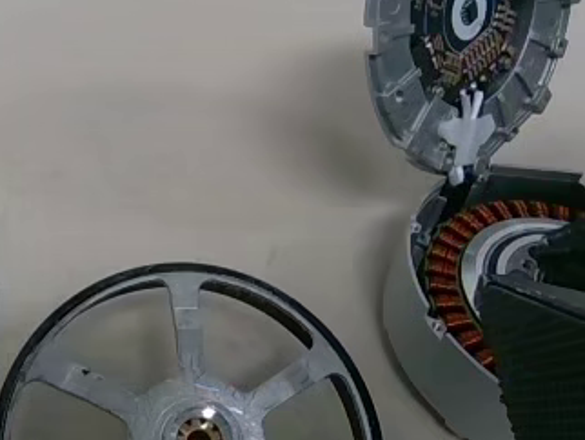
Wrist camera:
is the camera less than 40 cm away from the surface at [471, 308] yes
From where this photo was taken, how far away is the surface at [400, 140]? about 0.195 m
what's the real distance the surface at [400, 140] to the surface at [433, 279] about 0.037 m
